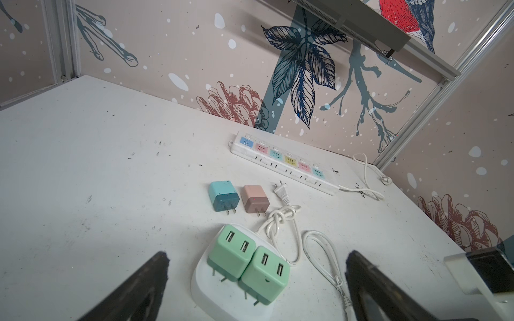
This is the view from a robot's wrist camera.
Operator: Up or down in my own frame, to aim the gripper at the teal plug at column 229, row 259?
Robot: The gripper should go down.
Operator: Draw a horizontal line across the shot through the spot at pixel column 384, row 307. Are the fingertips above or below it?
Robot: The fingertips appear above the spot at pixel column 384, row 307 in the shot.
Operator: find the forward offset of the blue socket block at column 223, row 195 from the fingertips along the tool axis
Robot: 7 in or so.
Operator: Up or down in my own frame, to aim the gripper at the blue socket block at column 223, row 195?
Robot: The gripper should go down.
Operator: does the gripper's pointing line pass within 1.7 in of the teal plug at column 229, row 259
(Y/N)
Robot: N.
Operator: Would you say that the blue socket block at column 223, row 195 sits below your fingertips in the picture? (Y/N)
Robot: N.
